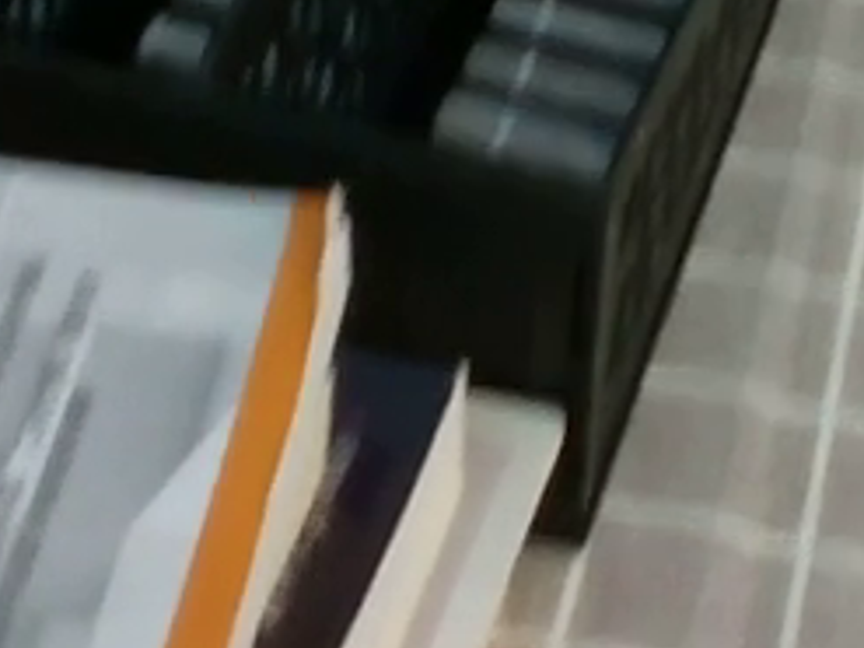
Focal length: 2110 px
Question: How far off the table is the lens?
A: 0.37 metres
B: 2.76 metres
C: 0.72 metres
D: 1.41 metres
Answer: A

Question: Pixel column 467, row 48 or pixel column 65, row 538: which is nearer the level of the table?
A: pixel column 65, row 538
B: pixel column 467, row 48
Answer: B

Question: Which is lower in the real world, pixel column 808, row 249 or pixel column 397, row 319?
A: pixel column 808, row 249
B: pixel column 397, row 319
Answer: A

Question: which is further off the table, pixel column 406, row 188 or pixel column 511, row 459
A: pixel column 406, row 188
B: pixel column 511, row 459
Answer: A

